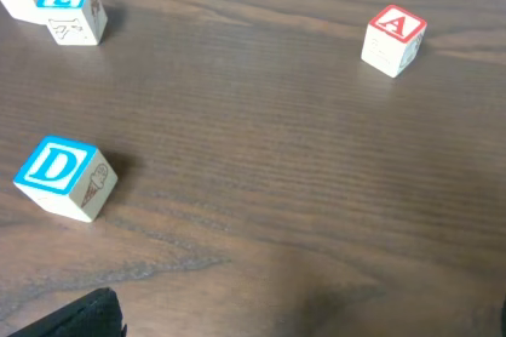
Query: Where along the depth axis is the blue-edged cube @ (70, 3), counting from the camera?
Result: About 25.5 cm.
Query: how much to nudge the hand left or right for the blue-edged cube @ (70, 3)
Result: Left 15.5 cm.
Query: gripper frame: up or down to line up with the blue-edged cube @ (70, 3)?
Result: Up.
